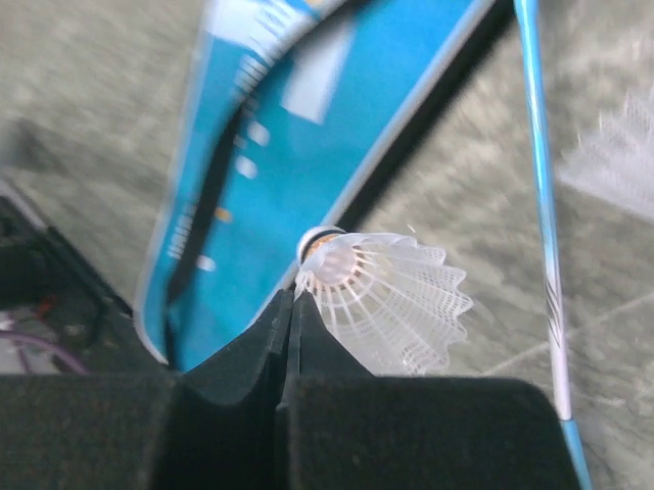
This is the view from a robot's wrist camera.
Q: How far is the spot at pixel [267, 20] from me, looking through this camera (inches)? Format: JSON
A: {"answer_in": 10.5}
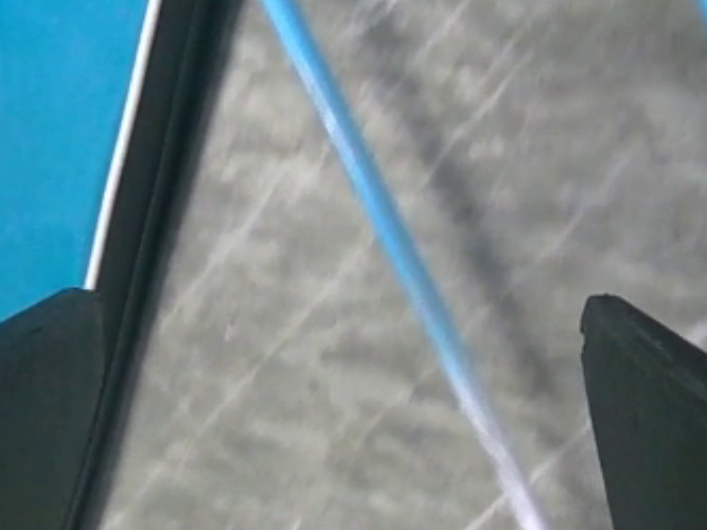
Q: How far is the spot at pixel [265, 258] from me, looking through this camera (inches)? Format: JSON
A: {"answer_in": 10.1}
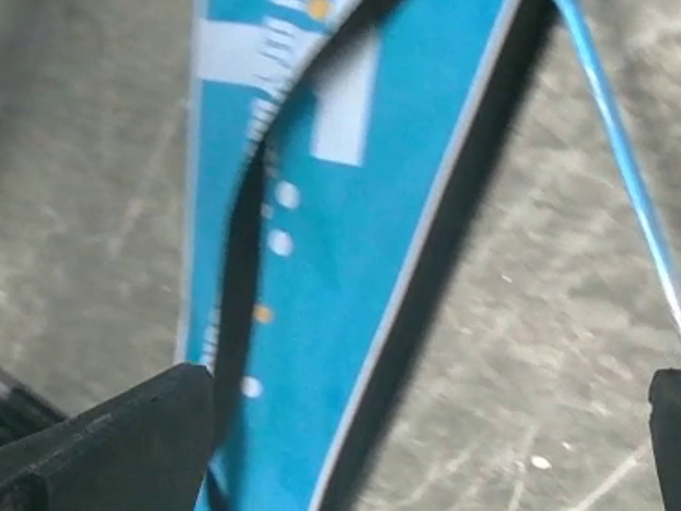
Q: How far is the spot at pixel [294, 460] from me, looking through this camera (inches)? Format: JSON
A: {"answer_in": 15.8}
